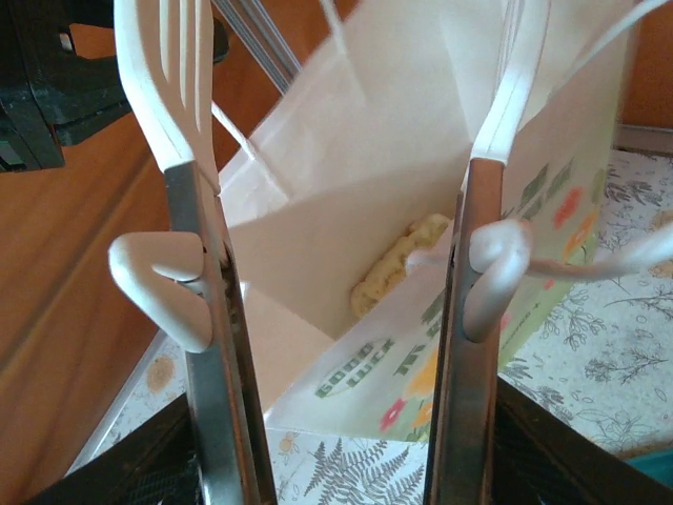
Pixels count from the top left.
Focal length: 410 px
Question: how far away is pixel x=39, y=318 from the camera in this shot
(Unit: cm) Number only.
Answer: 47.9

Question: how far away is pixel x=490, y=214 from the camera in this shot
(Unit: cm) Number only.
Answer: 8.2

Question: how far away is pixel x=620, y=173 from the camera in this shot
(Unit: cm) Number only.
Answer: 37.3

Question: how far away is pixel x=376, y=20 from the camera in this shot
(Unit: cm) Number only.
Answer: 22.2

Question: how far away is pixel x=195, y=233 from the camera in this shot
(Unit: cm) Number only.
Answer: 8.5

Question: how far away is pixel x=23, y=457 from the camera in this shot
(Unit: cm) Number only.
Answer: 52.3

